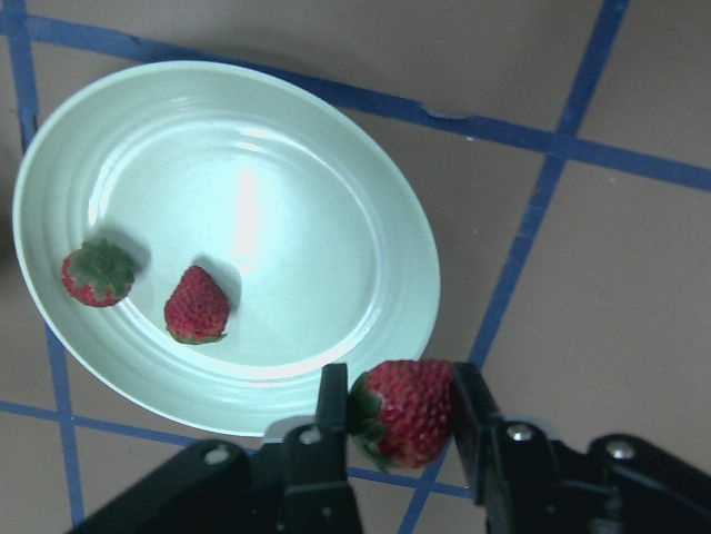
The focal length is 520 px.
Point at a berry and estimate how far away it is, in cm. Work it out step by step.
Location: (196, 310)
Endpoints: (181, 341), (216, 283)
Size in pixels = √((216 - 181)² + (341 - 283)²) = 68 px
True size ≈ 3.3 cm
Depth = focal length × true size / size in pixels = 520 × 3.3 / 68 = 25.2 cm
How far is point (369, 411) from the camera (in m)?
0.140
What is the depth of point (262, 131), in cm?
22.3
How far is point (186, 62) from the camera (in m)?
0.195
